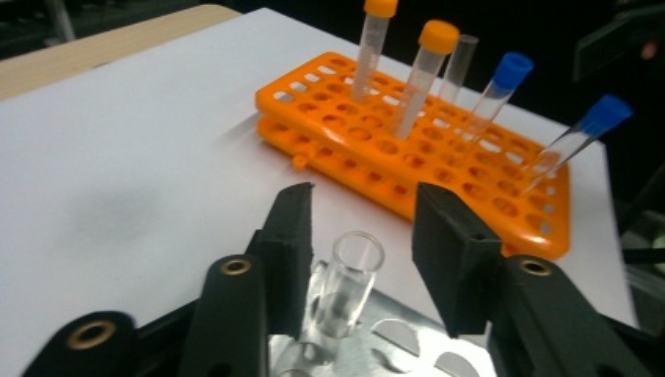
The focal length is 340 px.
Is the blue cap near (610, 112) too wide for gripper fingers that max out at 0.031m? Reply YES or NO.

NO

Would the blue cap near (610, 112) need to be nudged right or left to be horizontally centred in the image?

left

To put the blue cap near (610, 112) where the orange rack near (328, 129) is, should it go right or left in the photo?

left

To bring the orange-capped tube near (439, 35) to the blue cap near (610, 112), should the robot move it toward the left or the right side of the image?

right

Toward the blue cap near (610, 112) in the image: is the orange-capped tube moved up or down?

down

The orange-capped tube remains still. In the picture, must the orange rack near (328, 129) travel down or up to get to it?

up

